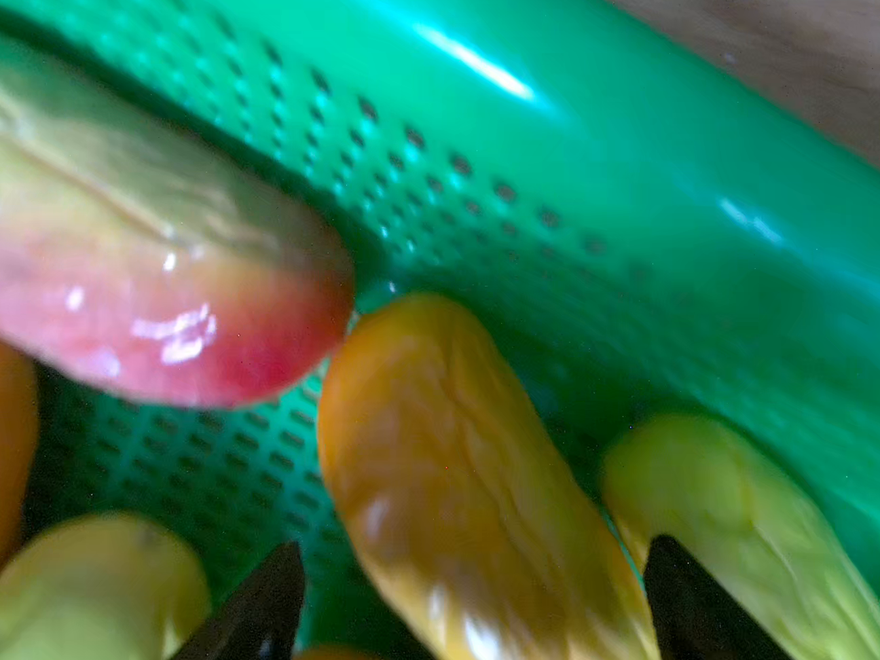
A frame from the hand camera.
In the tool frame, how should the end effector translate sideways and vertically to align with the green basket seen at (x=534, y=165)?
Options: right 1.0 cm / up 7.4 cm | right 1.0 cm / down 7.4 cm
right 1.0 cm / up 7.4 cm
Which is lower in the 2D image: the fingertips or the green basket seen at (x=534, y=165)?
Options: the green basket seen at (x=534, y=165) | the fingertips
the fingertips
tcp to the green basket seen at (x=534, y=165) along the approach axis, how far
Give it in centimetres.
0.9 cm
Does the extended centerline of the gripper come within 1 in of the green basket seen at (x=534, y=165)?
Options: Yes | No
No
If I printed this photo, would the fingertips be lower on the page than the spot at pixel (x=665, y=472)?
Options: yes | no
yes
